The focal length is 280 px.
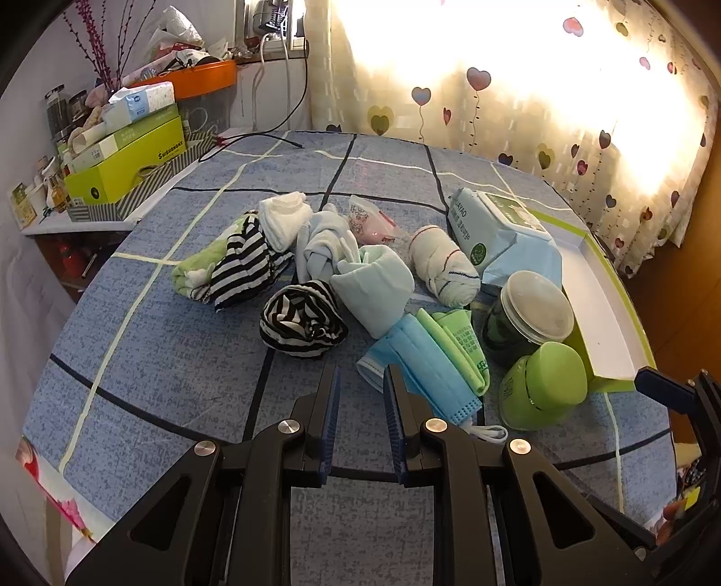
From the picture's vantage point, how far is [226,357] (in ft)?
0.64

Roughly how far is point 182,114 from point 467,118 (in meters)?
0.70

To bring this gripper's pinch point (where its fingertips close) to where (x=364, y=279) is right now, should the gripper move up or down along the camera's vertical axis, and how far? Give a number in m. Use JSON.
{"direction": "up", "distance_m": 0.051}

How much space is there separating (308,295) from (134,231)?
300mm

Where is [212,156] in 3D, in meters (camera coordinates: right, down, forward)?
(-0.282, -0.283, 0.429)

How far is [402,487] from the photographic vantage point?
5.78 inches

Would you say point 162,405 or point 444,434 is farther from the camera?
point 162,405

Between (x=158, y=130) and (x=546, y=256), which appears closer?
(x=546, y=256)

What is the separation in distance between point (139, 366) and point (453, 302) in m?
0.28

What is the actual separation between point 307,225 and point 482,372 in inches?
7.36

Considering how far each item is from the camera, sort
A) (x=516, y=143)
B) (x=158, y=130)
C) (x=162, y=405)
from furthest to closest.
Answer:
(x=516, y=143) → (x=158, y=130) → (x=162, y=405)

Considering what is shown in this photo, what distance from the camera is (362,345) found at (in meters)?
0.21

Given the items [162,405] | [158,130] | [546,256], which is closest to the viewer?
[162,405]

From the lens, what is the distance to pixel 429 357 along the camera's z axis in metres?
0.18

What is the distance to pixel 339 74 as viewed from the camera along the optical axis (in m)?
0.47

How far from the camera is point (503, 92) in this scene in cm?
46.2

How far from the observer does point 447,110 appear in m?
0.54

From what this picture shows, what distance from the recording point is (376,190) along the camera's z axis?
0.37 m

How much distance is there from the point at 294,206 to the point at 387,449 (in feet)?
0.75

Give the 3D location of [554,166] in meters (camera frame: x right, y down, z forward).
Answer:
(0.546, -0.381, 0.560)

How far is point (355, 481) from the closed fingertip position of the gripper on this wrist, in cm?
8.0

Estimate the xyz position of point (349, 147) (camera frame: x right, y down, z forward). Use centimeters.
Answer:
(-1.8, -30.6, 48.6)

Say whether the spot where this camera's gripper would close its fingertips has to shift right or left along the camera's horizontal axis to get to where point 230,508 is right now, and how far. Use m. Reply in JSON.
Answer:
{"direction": "left", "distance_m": 0.036}

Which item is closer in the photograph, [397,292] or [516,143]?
[397,292]

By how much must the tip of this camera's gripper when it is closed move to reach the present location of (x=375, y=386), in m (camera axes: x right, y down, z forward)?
(0.012, 0.026, 0.061)

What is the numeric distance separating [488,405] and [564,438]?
0.09 meters

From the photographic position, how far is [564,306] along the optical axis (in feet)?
0.60
